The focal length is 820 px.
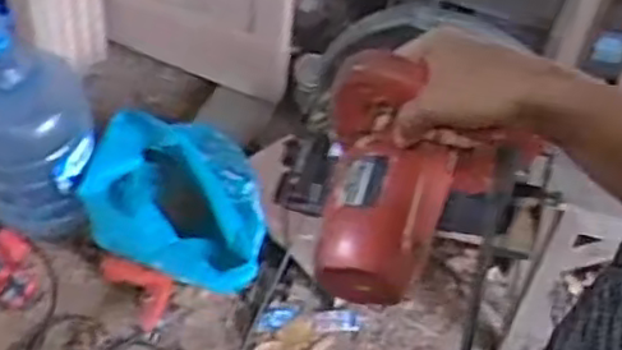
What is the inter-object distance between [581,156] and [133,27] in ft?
5.464

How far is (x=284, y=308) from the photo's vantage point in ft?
5.661

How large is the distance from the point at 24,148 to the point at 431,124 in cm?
125.6

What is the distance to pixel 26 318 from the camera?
174.1 cm

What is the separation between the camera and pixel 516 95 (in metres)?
0.553

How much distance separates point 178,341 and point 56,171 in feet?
1.446

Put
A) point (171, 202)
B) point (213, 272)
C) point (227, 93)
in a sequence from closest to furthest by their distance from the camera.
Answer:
point (213, 272) → point (171, 202) → point (227, 93)

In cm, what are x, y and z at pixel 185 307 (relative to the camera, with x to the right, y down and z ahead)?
(-26.8, 28.4, 174.1)

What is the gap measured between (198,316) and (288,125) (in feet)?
1.579

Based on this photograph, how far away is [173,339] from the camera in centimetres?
171.9

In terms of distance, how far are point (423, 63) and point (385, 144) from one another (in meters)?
0.095

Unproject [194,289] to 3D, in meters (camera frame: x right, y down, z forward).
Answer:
(-0.249, 0.244, 1.736)

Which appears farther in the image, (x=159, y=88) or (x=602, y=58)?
(x=159, y=88)

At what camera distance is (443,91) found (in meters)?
0.560

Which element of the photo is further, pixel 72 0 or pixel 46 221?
pixel 72 0

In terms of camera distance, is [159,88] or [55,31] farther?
[159,88]

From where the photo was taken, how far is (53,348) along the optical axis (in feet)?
5.656

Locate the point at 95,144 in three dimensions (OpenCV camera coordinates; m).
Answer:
(-0.471, -0.066, 1.765)

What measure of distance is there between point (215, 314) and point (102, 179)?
15.19 inches

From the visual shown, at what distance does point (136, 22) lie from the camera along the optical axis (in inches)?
80.11

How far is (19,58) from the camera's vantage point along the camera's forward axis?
5.274 feet

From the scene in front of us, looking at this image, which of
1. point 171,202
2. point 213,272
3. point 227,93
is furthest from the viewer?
point 227,93

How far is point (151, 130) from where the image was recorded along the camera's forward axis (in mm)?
1810
